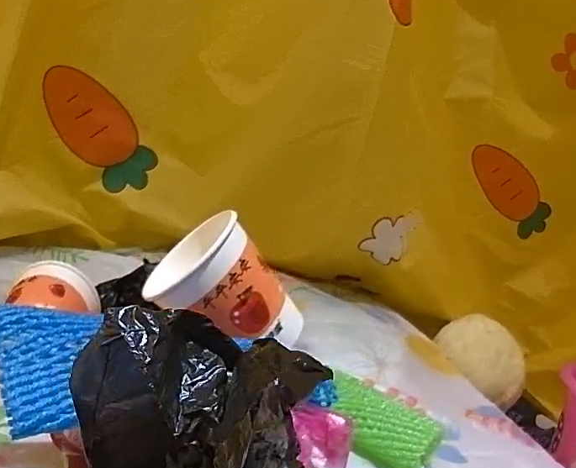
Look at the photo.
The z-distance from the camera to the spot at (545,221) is 721 millimetres.
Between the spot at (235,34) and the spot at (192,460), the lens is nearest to the spot at (192,460).
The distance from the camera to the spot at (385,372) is 469 millimetres.
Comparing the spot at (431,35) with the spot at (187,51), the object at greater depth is the spot at (431,35).
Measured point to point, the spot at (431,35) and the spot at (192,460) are 635 millimetres apart.
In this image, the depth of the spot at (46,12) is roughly 432 millimetres.
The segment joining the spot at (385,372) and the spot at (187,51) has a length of 385 millimetres.
